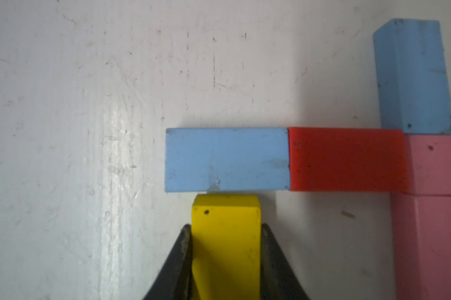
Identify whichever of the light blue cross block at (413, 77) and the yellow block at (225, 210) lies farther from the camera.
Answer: the light blue cross block
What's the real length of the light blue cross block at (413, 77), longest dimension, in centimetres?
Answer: 6.0 centimetres
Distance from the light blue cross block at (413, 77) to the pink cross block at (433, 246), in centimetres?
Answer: 8.1 centimetres
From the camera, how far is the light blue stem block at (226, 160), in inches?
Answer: 3.8 inches
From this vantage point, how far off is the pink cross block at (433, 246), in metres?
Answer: 0.097 metres
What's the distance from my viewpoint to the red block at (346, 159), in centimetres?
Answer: 10.0 centimetres
